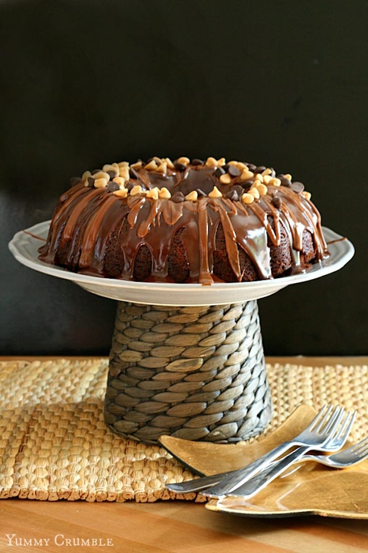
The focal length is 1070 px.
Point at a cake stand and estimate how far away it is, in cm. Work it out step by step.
Pixel: (185, 348)
Opposite edges: (11, 252), (265, 371)
Size in the image = √((265 - 11)² + (371 - 252)²) = 280 px
Actual size ≈ 25.8 cm
Distance = focal length × actual size / size in the image = 1070 × 25.8 / 280 = 98.6 cm
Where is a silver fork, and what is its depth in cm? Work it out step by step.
Pixel: (268, 457)
Opposite edges: (174, 491), (343, 413)
Size in the image = √((343 - 174)² + (491 - 413)²) = 186 px
Actual size ≈ 15.7 cm
Distance = focal length × actual size / size in the image = 1070 × 15.7 / 186 = 90.3 cm
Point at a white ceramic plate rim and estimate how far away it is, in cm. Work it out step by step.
Pixel: (174, 289)
Opposite edges: (14, 256), (340, 267)
Size in the image = √((340 - 14)² + (267 - 256)²) = 326 px
Actual size ≈ 28.1 cm
Distance = focal length × actual size / size in the image = 1070 × 28.1 / 326 = 92.2 cm
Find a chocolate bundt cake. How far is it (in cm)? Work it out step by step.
Pixel: (185, 223)
Opposite edges: (52, 223), (319, 223)
Size in the image = 319 - 52 = 267 px
Actual size ≈ 23.5 cm
Distance = focal length × actual size / size in the image = 1070 × 23.5 / 267 = 94.2 cm
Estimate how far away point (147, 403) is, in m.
0.992
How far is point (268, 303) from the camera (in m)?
1.253
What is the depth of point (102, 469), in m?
0.948
